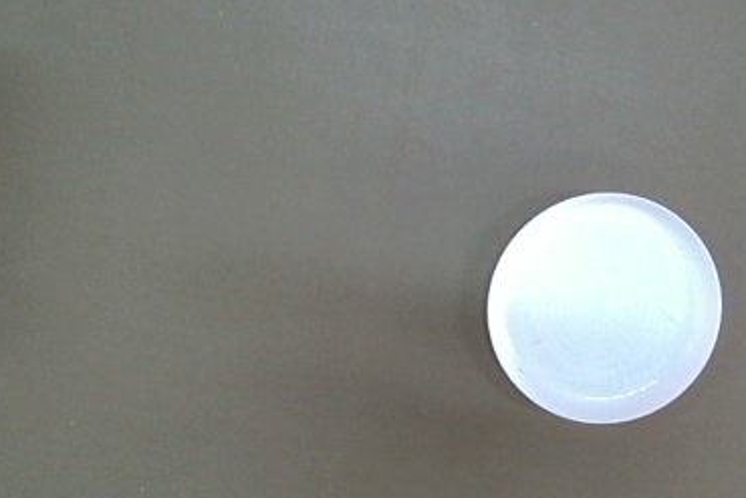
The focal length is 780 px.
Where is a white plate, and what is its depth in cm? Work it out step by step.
Location: (603, 289)
Edge pixels: (488, 308), (720, 308)
Span in the image = 720 − 488 = 232 px
True span ≈ 18.2 cm
Distance = focal length × true span ÷ span in the image = 780 × 18.2 ÷ 232 = 61.2 cm
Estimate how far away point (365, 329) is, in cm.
63.1
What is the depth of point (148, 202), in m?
0.614
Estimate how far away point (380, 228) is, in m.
0.620
